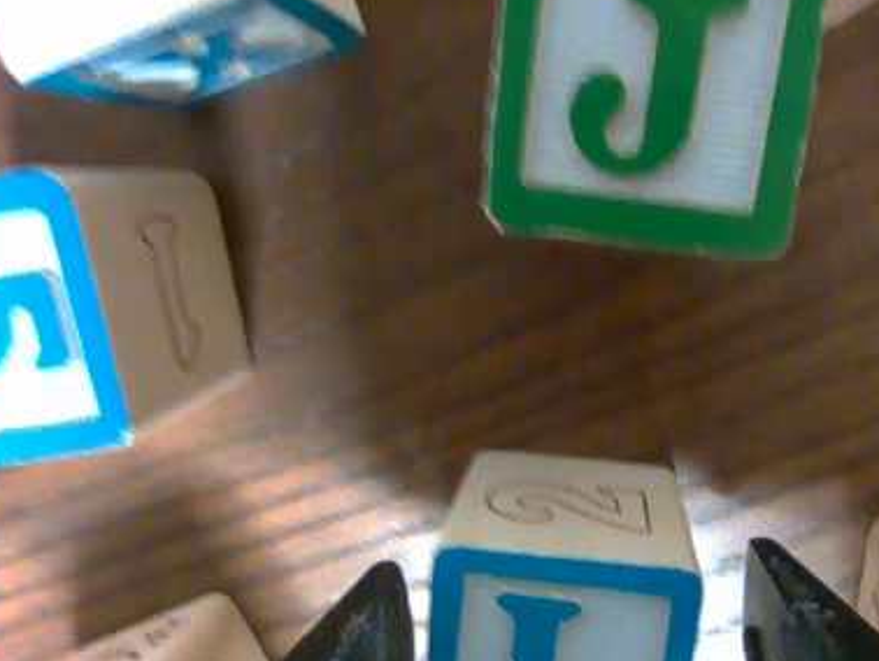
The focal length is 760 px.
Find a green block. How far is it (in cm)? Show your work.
Location: (659, 43)
Edge pixels: (498, 69), (813, 98)
Span in pixels = sqrt((813 - 498)**2 + (98 - 69)**2) = 316 px
Physical span ~ 3.0 cm
Depth = focal length * physical span / span in pixels = 760 * 3.0 / 316 = 7.2 cm
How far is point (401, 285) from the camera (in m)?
0.11
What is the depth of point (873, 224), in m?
0.10
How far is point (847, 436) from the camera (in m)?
0.11
